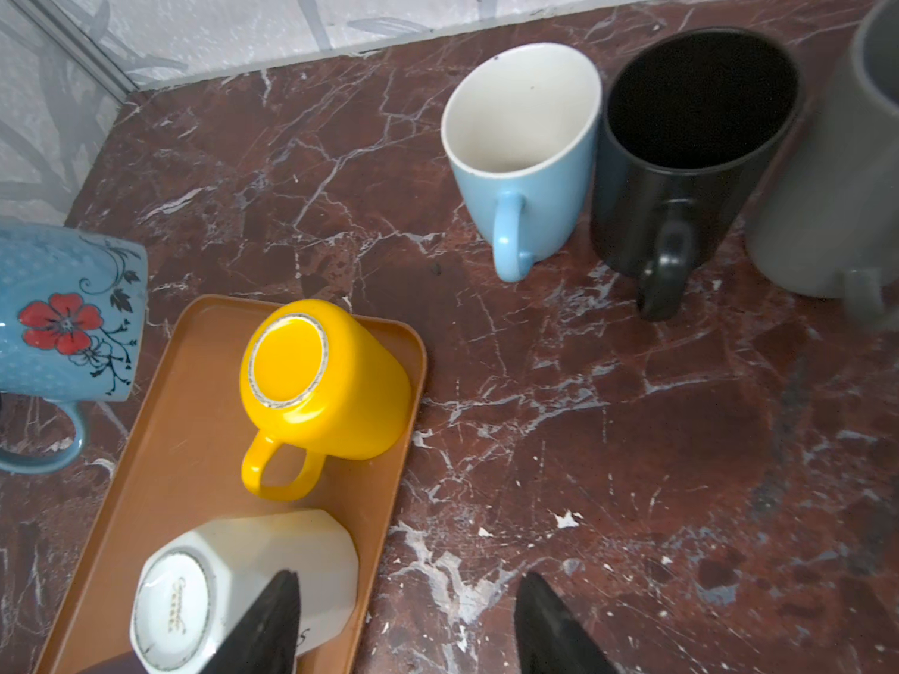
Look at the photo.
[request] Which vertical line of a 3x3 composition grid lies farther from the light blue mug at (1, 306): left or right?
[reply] right
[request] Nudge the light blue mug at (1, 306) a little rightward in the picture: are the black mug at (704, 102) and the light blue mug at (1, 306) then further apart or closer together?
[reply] closer together
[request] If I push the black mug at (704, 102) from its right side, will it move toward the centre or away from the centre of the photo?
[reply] toward the centre
